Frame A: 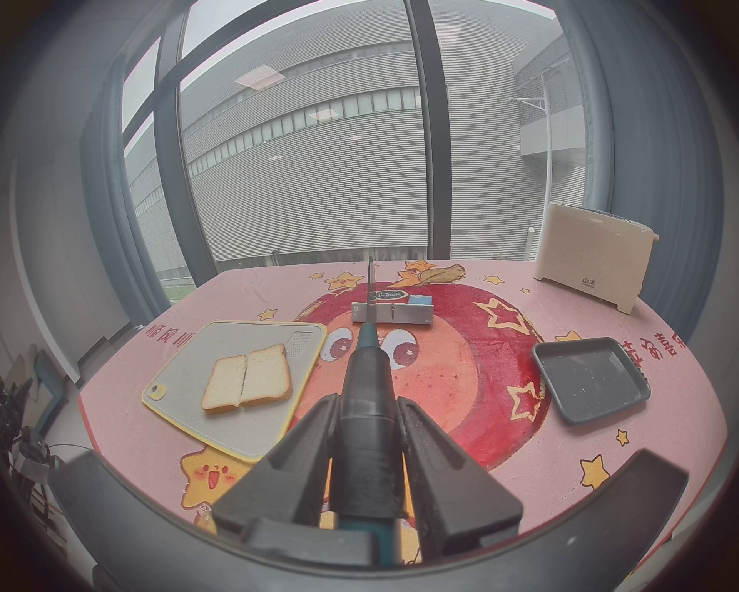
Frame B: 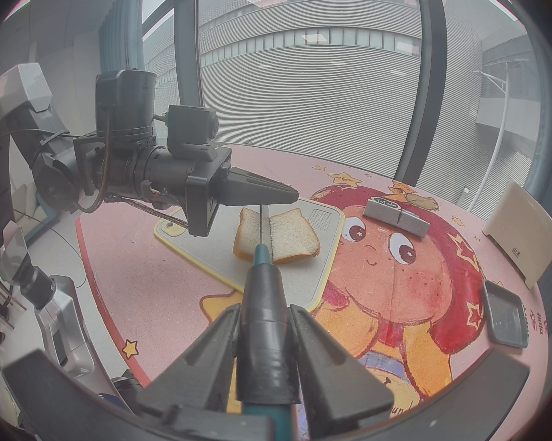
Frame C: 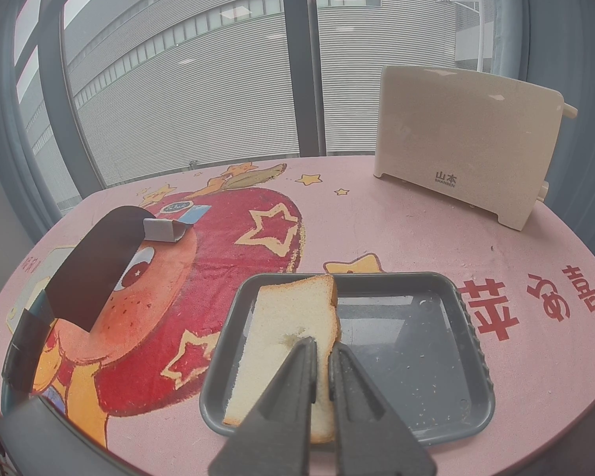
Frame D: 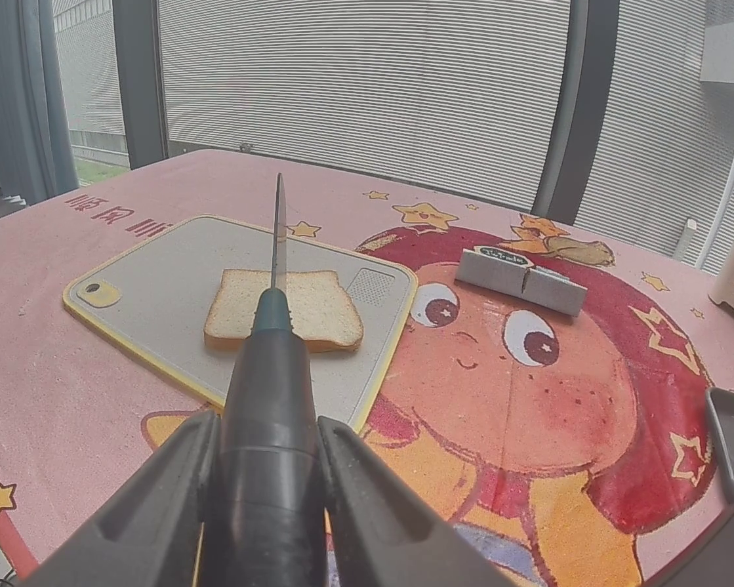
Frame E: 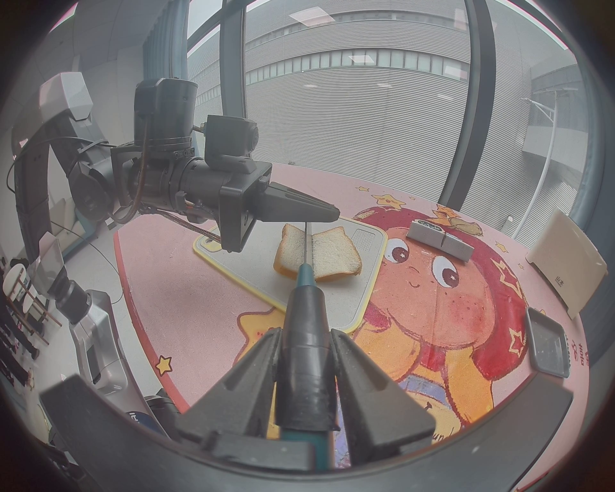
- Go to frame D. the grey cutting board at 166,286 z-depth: 245 mm
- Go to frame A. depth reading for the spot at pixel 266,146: 765 mm
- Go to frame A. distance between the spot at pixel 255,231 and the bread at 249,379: 1079 mm
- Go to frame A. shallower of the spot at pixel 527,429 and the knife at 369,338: the knife at 369,338
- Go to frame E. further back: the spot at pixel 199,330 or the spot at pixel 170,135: the spot at pixel 199,330
